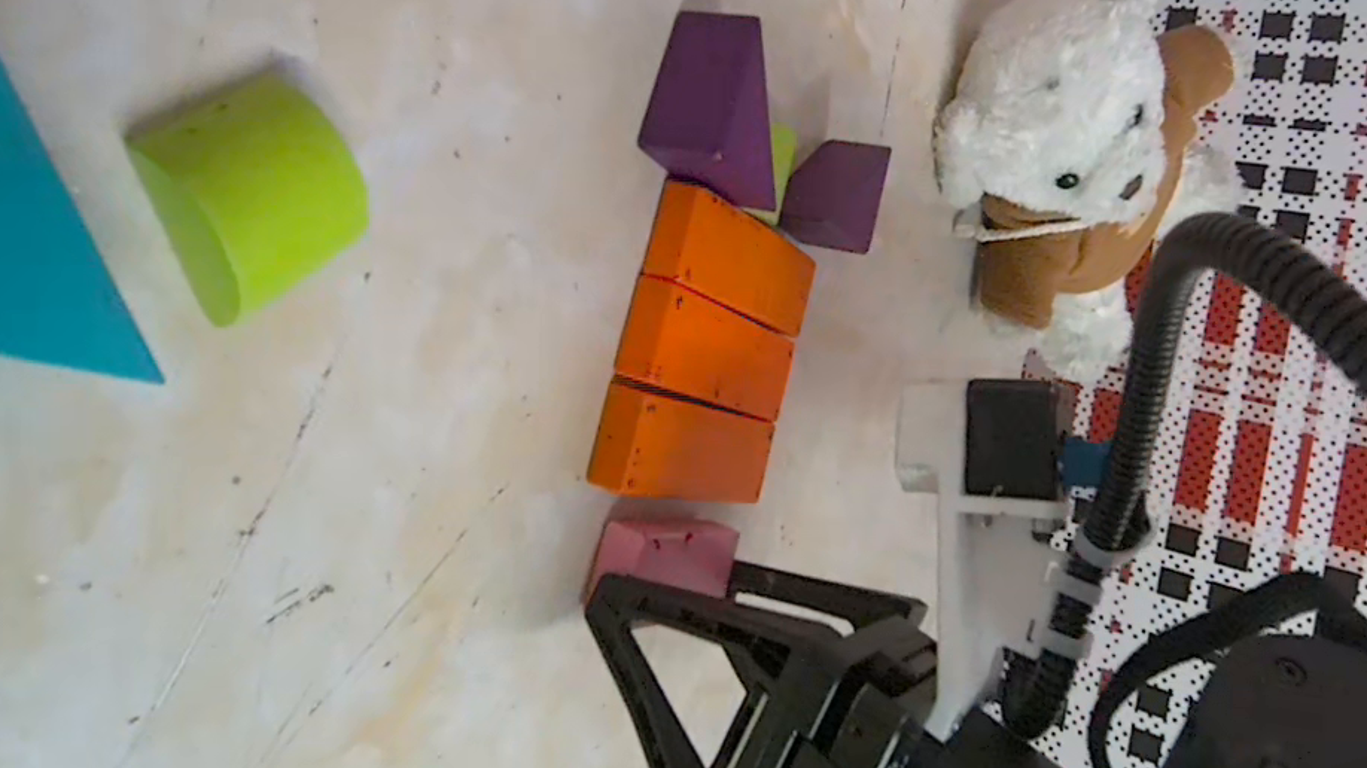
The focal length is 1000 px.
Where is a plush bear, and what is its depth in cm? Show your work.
Location: (1066, 124)
Endpoints: (977, 299), (1165, 33)
Size in the image = √((1165 − 977)² + (299 − 33)²) = 326 px
True size ≈ 17.4 cm
Depth = focal length × true size ÷ size in the image = 1000 × 17.4 ÷ 326 = 53.4 cm
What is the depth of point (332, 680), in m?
0.231
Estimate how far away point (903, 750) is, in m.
0.259
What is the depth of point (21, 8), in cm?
15.5
